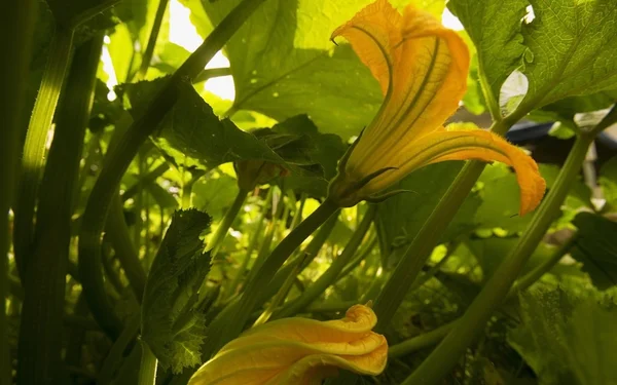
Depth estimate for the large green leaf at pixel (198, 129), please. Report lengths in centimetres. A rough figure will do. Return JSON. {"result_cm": 52}
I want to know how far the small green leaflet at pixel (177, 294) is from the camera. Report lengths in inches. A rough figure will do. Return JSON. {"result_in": 17}
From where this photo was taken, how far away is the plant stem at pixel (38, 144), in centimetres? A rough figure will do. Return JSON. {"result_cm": 51}
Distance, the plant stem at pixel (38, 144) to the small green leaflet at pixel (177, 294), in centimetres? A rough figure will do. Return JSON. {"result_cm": 14}
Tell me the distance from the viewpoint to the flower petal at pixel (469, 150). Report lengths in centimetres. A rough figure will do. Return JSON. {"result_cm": 47}
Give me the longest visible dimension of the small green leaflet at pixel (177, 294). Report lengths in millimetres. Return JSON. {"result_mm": 84}
